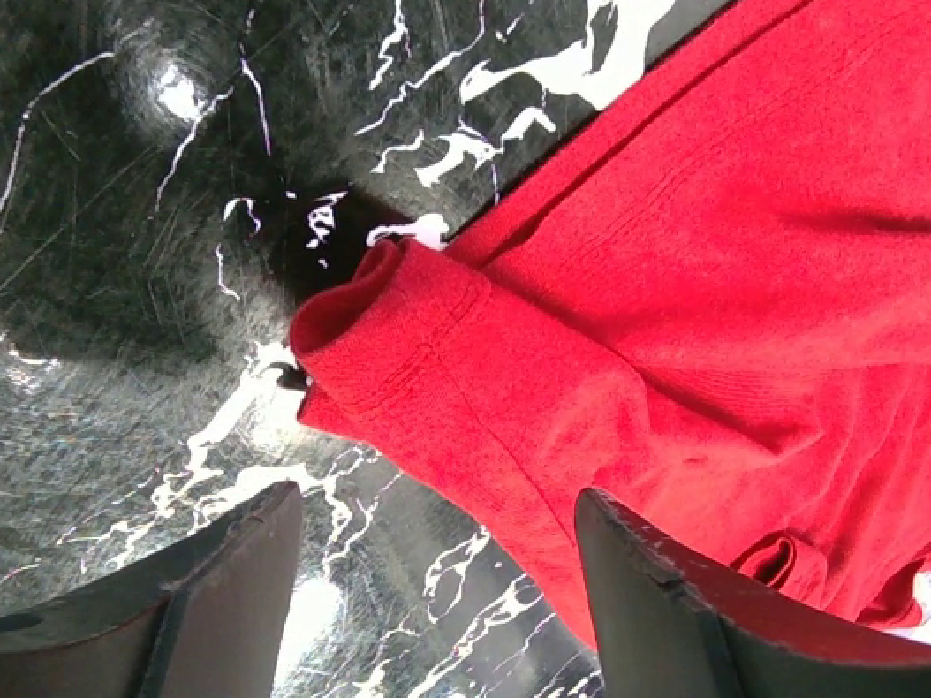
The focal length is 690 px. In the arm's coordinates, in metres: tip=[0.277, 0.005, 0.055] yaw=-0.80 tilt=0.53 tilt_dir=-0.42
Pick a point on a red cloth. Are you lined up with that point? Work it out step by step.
Red cloth: at (730, 317)
Where the gripper would land: (390, 433)
Offset right in the picture ≈ 0.117 m
Offset up in the picture ≈ 0.000 m
Picture right, in the arm's axes = (cos(yaw), sin(yaw)) = (cos(-0.80), sin(-0.80)) = (0.697, -0.717)
Picture up, in the arm's axes = (-sin(yaw), cos(yaw)) = (0.717, 0.697)
Move = offset right · picture right + offset up · picture up = 0.117 · (0.697, -0.717) + 0.000 · (0.717, 0.697) = (0.082, -0.084) m
Goal = tip + move = (0.277, 0.005) + (0.082, -0.084) = (0.359, -0.079) m
Distance to move = √(0.082² + (-0.084)²) = 0.117 m
Lined up (within 0.02 m)? 0.117 ≥ 0.02, so no
